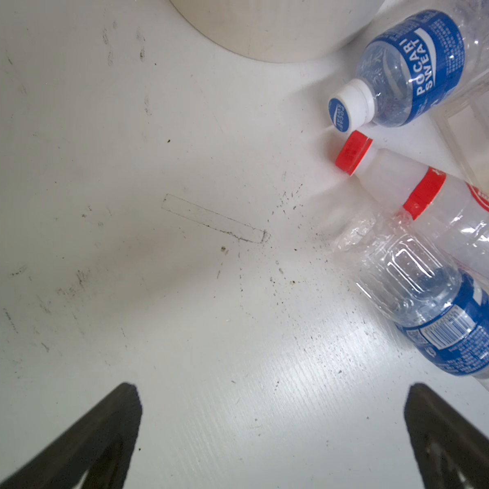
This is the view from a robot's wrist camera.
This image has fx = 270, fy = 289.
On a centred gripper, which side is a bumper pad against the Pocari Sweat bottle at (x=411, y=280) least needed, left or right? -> left
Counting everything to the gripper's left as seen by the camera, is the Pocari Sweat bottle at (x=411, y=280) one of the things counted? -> no
